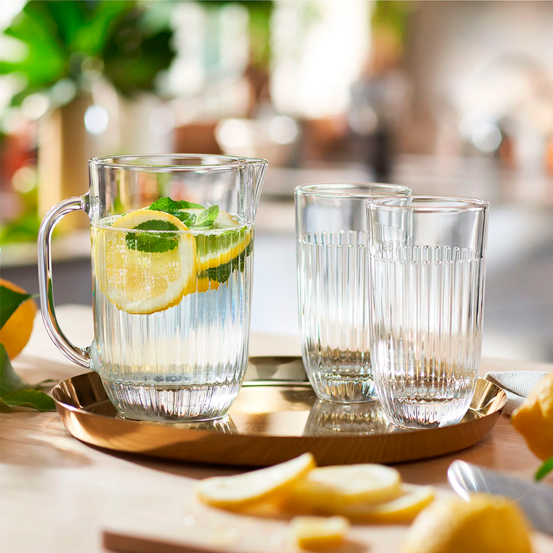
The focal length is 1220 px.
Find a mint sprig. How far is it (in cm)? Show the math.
Position in the image: (186, 215)
Edges: (153, 203), (216, 218)
Apparent span = sqrt((216 - 153)^2 + (218 - 203)^2) = 65 px
True span ≈ 4.0 cm
Distance from the camera = focal length * true span / apparent span = 1220 * 4.0 / 65 = 75.1 cm
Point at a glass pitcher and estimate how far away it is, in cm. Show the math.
Position in the image: (165, 280)
Edges: (161, 419), (169, 156)
Apparent span = sqrt((169 - 161)^2 + (419 - 156)^2) = 263 px
True span ≈ 16.4 cm
Distance from the camera = focal length * true span / apparent span = 1220 * 16.4 / 263 = 76.1 cm
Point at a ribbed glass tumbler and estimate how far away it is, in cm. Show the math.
Position in the image: (427, 304)
Edges: (425, 426), (427, 198)
Apparent span = sqrt((427 - 425)^2 + (426 - 198)^2) = 228 px
True span ≈ 13.9 cm
Distance from the camera = focal length * true span / apparent span = 1220 * 13.9 / 228 = 74.4 cm
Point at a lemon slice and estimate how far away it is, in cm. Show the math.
Position in the image: (254, 484)
Edges: (199, 498), (314, 466)
Apparent span = sqrt((314 - 199)^2 + (498 - 466)^2) = 119 px
True span ≈ 6.2 cm
Distance from the camera = focal length * true span / apparent span = 1220 * 6.2 / 119 = 63.6 cm
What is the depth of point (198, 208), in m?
0.757
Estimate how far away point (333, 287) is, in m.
0.835
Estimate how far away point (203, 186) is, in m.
0.762
